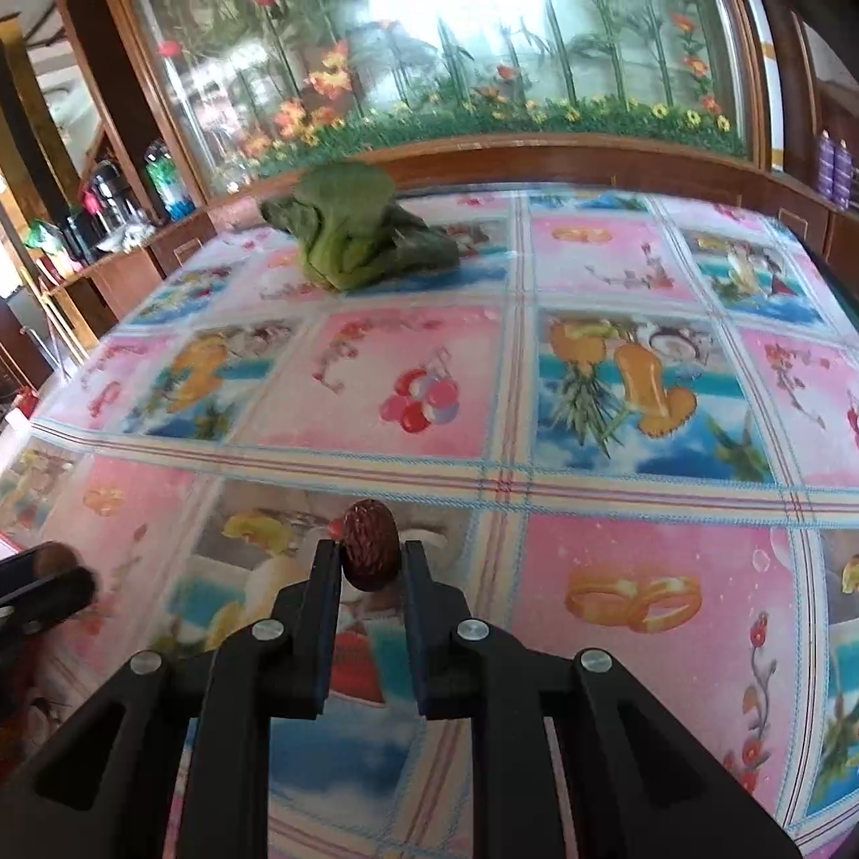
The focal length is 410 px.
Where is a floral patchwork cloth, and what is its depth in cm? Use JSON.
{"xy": [632, 427], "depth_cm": 15.4}
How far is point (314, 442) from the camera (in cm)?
20.0
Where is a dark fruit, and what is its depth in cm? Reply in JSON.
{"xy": [368, 532], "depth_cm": 11.6}
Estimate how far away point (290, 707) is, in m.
0.062
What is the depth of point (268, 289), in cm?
34.8
